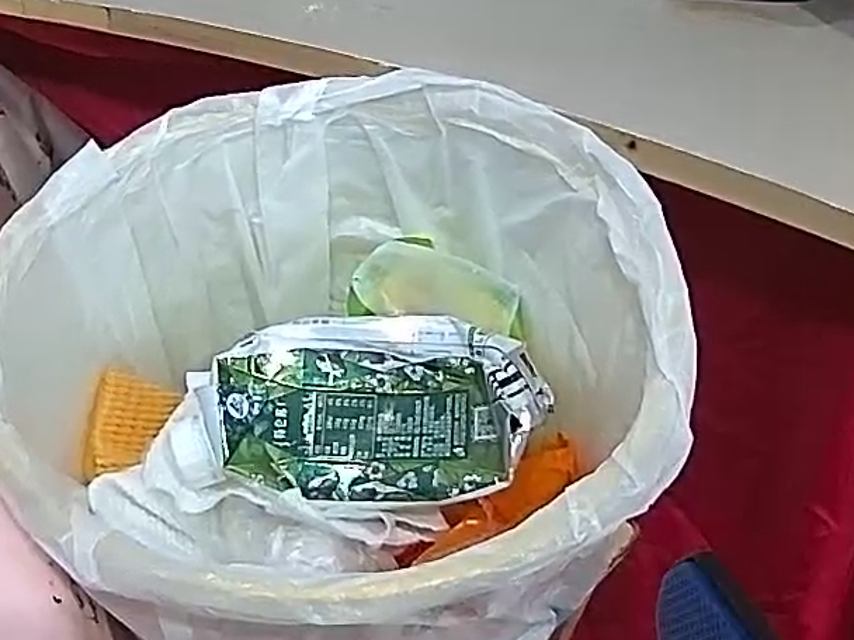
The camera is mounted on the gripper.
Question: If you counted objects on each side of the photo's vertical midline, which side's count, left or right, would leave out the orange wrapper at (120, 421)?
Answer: right

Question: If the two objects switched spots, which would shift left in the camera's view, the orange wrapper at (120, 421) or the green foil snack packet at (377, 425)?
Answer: the green foil snack packet

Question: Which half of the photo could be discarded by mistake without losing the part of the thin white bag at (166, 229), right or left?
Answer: right

